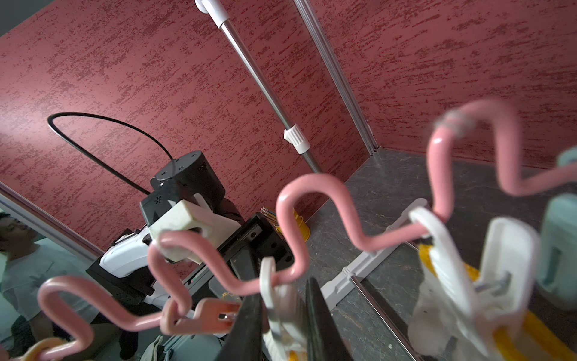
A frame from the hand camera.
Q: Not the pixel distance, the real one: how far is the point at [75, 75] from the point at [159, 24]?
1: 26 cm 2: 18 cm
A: 1
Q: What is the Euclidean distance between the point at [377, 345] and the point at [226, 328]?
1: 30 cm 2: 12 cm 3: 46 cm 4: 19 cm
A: 3
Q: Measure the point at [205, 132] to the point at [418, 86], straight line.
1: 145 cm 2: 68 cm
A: 2
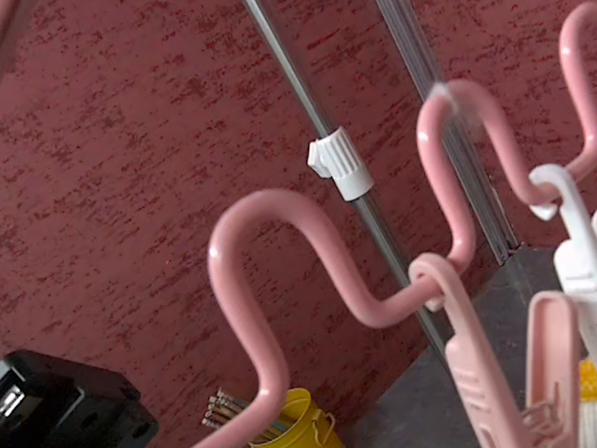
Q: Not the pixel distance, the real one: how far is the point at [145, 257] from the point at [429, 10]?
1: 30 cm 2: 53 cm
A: 2
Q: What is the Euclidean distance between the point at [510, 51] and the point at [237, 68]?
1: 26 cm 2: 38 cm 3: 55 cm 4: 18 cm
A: 2
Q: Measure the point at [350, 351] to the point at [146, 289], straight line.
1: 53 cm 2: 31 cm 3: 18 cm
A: 2
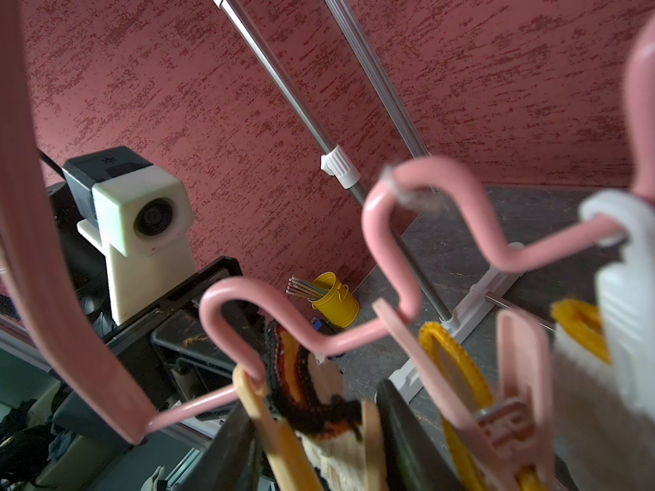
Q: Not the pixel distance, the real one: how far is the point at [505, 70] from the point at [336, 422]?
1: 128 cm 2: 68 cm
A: 2
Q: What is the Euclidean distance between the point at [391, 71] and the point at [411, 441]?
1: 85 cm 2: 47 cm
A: 1
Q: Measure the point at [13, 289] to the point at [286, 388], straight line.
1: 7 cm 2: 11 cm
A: 1
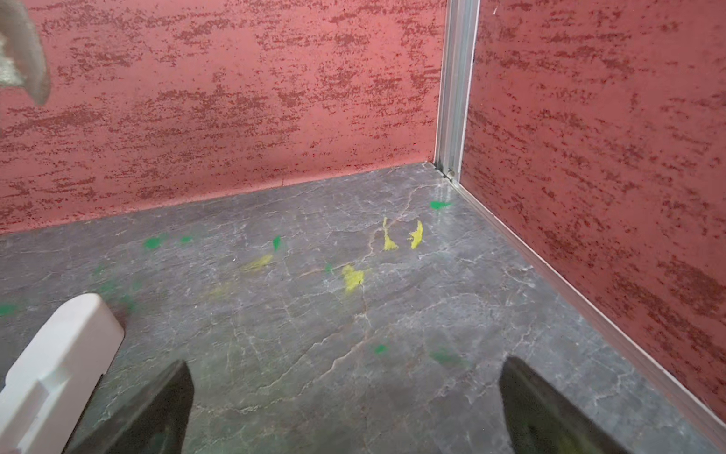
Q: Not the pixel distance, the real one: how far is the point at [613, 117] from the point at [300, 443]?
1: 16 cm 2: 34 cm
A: 2
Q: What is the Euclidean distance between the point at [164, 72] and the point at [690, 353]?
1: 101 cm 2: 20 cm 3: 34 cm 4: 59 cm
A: 4
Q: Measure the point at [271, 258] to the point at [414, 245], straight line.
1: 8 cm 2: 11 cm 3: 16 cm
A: 3
